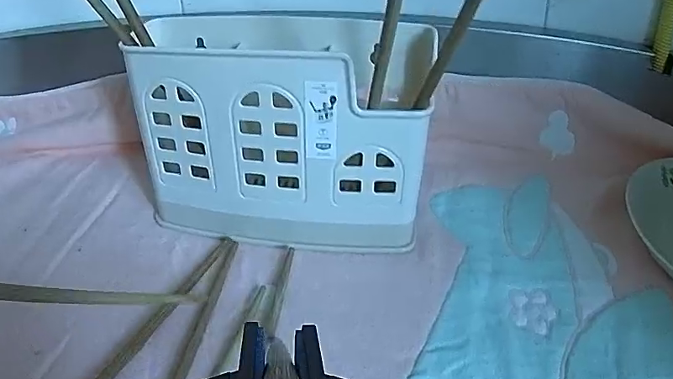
Judging by the image, how wide do you think the white utensil holder is? Give it in centimeters. Number only.

18.5

distance camera the white utensil holder
Give it in centimeters. Number only.

31.5

